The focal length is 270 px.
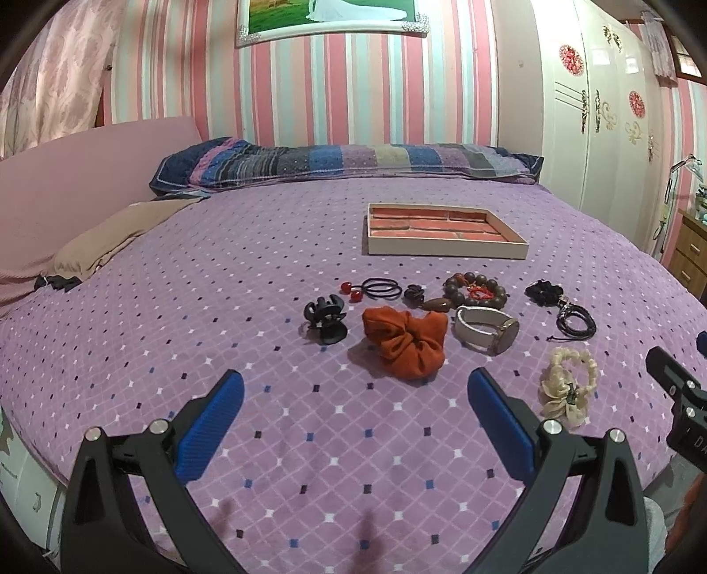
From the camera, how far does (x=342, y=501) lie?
16.2cm

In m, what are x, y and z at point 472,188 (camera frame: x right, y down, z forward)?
(0.519, -0.445, 1.052)

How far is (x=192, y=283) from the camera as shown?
42.7 cm

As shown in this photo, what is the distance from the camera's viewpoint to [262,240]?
59.8cm

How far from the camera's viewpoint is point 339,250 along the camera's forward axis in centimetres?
52.5

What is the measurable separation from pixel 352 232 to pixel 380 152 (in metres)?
0.85

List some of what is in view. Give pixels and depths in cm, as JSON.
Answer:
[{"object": "orange scrunchie", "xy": [404, 340], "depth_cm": 25.7}]

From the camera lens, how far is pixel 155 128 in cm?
114.4

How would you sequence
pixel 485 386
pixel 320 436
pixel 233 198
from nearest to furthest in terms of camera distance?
pixel 485 386
pixel 320 436
pixel 233 198

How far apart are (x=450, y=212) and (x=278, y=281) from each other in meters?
0.50

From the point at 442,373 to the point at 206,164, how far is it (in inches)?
62.85

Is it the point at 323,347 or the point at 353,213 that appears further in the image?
the point at 353,213

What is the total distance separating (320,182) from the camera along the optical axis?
1173 mm

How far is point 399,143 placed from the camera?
1720 millimetres

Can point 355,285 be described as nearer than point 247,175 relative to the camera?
Yes

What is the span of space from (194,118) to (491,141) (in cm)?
230.7

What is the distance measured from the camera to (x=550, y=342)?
27.5 cm

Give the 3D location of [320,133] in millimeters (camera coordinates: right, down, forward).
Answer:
(-238, -1108, 1687)
